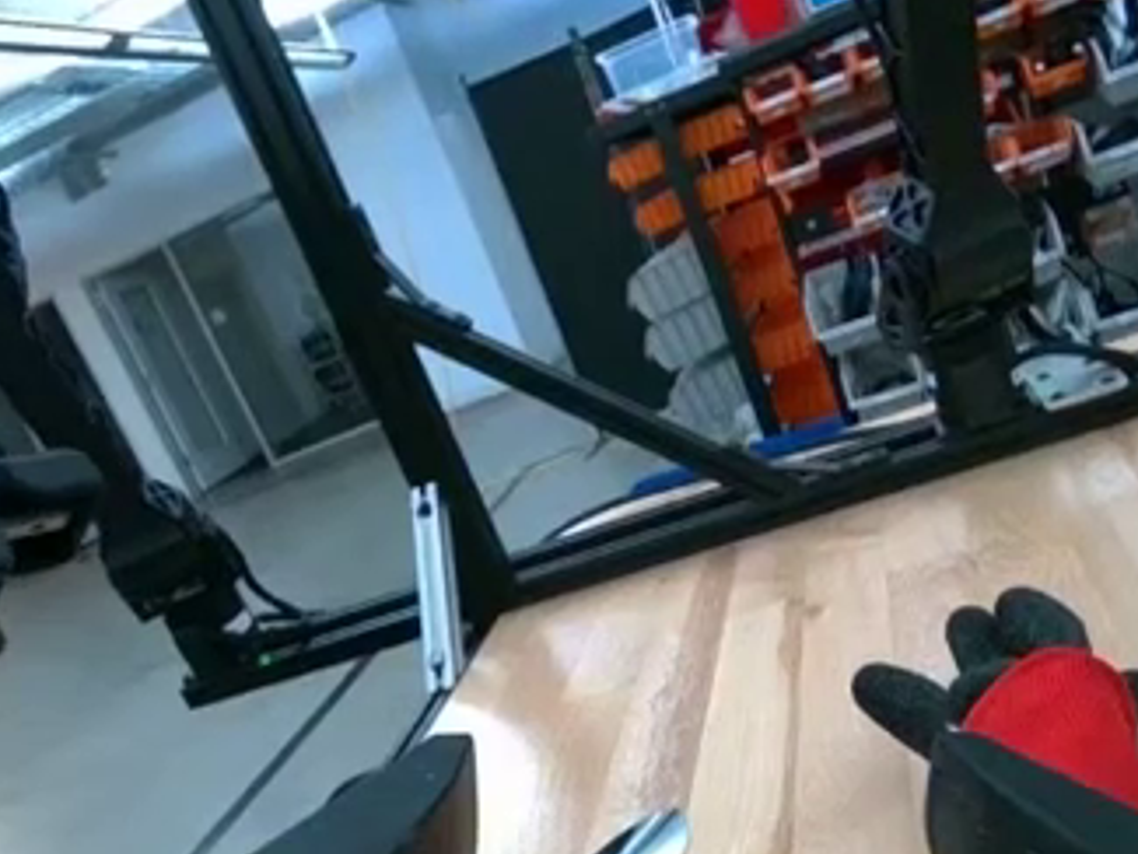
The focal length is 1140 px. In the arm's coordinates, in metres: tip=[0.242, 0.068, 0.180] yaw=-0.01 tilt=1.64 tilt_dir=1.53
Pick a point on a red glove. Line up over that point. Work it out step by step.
Red glove: at (1038, 698)
Going straight down, the gripper lands: below the picture
Offset right in the picture ≈ 0.082 m
Offset up in the picture ≈ 0.209 m
Picture right, in the arm's axes = (cos(yaw), sin(yaw)) = (cos(-0.01), sin(-0.01)) = (1.000, -0.010)
Picture up, in the arm's axes = (-sin(yaw), cos(yaw)) = (0.010, 1.000)
Move = offset right * picture right + offset up * picture up = 0.082 * (1.000, -0.010) + 0.209 * (0.010, 1.000) = (0.084, 0.208) m
New position = tip + move = (0.242, 0.068) + (0.084, 0.208) = (0.326, 0.276) m
Distance to move = sqrt(0.084^2 + 0.208^2) = 0.224 m
Already lined up (within 0.02 m)? 0.224 >= 0.02, so no
